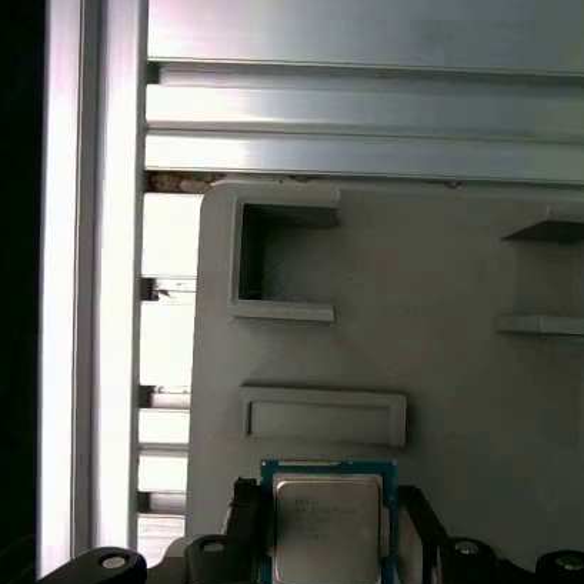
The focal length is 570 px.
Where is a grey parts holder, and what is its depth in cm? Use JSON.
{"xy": [267, 223], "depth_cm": 19.7}
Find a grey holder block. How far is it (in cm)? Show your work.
Location: (311, 416)
Endpoints: (243, 412), (404, 420)
Apparent size = sqrt((404 - 243)^2 + (420 - 412)^2) = 161 px
Physical size ≈ 5.5 cm
Depth = focal length * physical size / apparent size = 570 * 5.5 / 161 = 19.5 cm
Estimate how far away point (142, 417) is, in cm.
21.3
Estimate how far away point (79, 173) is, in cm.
20.7
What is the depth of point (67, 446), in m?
0.210
